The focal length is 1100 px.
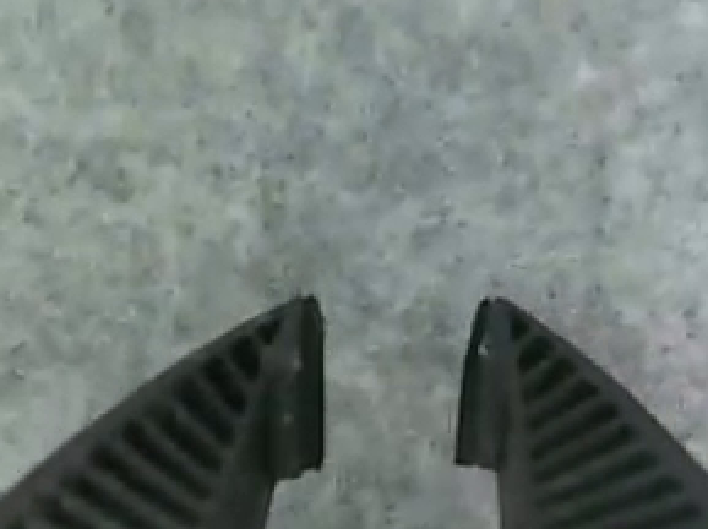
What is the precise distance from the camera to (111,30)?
0.439 feet

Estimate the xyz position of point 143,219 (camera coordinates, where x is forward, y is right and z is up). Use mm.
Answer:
(135, -25, 6)

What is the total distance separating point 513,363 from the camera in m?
0.117

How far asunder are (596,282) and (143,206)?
0.190 feet

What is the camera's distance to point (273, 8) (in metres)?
0.136

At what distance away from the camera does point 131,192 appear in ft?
0.441

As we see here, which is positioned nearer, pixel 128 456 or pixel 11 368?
pixel 128 456

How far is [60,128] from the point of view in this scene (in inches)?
5.25

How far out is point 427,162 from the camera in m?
0.139

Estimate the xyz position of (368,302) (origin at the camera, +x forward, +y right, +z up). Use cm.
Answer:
(13.8, 0.2, -0.5)

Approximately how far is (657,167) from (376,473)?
0.175ft

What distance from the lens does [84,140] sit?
0.439ft

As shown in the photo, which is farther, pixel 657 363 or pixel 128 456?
pixel 657 363

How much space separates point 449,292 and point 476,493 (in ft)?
0.081

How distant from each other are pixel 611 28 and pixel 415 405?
5.5cm

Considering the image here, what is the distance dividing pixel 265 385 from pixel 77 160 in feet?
0.131

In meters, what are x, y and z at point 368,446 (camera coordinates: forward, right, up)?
(0.138, 0.002, -0.022)

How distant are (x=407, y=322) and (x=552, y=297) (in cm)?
1.9

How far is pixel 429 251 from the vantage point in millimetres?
139

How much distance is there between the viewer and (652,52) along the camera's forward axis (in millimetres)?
143
